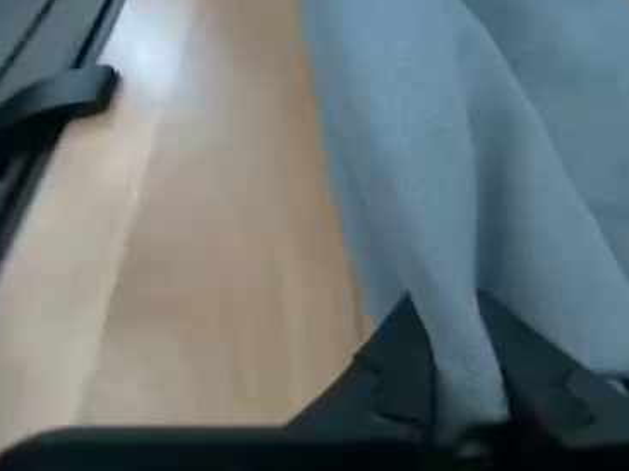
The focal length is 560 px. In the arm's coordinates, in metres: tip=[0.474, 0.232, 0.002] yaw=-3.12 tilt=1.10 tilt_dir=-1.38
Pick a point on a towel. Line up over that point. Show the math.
Towel: at (449, 196)
Spot straight below the gripper: (452, 309)
Error right in the picture ~ 0.005 m
Error up in the picture ~ 0.014 m
Picture right, in the arm's axes = (cos(yaw), sin(yaw)) = (cos(-3.12), sin(-3.12)) = (-1.000, -0.022)
Picture up, in the arm's axes = (-sin(yaw), cos(yaw)) = (0.022, -1.000)
Move = error right * picture right + error up * picture up = 0.005 * (-1.000, -0.022) + 0.014 * (0.022, -1.000) = (-0.005, -0.014) m
Goal = tip + move = (0.474, 0.232) + (-0.005, -0.014) = (0.469, 0.218) m
Length of the move = sqrt((-0.005)**2 + (-0.014)**2) = 0.015 m
Lined up before moving (within 0.02 m)? 0.015 < 0.02, so yes
